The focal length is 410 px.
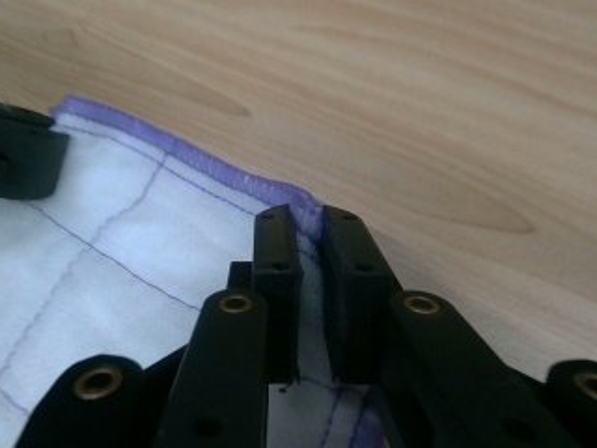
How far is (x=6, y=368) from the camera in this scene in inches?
3.69

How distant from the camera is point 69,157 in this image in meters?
0.134

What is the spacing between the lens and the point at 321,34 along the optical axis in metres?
0.166

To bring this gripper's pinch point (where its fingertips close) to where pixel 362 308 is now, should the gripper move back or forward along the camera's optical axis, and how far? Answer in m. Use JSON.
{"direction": "back", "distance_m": 0.036}

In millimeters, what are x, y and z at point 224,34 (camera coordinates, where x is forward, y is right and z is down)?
(170, -31, -80)

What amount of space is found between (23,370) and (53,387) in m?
0.054

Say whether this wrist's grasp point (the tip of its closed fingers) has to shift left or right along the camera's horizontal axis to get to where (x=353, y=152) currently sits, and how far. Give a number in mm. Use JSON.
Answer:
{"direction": "right", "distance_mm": 19}

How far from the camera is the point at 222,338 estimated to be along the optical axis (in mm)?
61

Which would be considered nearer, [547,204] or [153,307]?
[153,307]

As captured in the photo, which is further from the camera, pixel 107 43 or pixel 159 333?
pixel 107 43

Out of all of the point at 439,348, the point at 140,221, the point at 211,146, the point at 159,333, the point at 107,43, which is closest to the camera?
the point at 439,348

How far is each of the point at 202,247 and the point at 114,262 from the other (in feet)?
0.087

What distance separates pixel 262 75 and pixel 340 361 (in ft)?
0.386

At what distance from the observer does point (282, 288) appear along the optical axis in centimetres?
7.6

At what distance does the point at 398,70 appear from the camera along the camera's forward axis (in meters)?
0.155

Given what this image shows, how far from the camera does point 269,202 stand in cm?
11.6

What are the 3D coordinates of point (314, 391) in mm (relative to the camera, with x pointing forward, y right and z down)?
(87, 3, 36)

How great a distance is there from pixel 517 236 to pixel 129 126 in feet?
0.430

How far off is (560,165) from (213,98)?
0.120 m

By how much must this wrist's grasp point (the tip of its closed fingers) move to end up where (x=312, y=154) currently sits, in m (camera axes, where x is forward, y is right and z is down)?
(0.027, 0.005, -0.030)

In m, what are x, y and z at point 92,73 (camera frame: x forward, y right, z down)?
(0.165, -0.088, -0.064)

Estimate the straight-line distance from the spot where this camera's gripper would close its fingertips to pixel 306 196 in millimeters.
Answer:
20

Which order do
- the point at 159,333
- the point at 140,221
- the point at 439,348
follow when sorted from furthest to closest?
1. the point at 140,221
2. the point at 159,333
3. the point at 439,348

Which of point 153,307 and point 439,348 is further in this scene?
point 153,307

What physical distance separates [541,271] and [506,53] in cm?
8.5

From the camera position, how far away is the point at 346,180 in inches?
5.30

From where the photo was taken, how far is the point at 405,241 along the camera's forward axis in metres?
0.124
